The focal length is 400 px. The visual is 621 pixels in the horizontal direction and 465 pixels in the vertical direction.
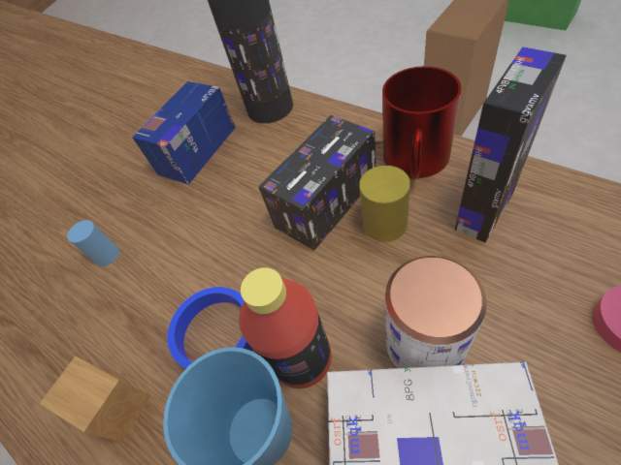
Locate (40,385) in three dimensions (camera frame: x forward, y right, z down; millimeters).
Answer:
(430, -292, 165)

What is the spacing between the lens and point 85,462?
376 millimetres

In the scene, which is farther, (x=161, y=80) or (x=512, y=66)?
(x=161, y=80)

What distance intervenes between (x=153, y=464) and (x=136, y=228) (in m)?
0.295

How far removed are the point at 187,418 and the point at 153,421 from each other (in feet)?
0.344

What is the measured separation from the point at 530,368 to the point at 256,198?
1.200 feet

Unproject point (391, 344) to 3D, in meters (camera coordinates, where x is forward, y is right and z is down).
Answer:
(0.345, 0.070, 0.097)

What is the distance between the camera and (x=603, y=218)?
0.435 metres

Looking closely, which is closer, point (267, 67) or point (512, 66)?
point (512, 66)

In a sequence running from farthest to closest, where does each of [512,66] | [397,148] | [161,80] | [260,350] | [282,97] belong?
[161,80] > [282,97] > [397,148] > [512,66] > [260,350]

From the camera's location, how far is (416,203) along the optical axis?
1.599 feet

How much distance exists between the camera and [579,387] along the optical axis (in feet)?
1.135

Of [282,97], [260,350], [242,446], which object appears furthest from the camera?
[282,97]

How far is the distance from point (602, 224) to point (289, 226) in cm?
34.2

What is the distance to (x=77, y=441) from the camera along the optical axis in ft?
1.276

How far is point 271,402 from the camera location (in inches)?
14.82

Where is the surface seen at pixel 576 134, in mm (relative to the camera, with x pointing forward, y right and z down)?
(1602, 1074, -397)

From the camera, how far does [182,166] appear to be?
1.804 feet

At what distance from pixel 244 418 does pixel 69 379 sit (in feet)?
0.537

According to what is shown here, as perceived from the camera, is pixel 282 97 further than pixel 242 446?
Yes

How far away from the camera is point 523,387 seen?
0.296 metres

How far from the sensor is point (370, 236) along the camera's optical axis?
0.469 metres

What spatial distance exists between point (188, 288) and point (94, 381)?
0.461ft
